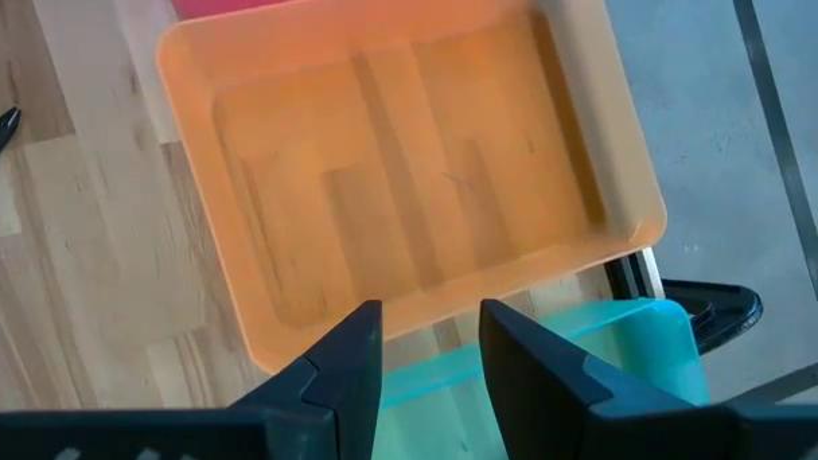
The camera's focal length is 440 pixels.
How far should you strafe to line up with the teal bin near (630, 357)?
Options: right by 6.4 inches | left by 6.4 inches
right by 6.4 inches
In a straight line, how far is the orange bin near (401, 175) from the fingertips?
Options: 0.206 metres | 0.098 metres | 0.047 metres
0.206 metres
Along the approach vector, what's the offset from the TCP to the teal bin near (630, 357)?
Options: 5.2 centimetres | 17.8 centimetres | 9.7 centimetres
17.8 centimetres
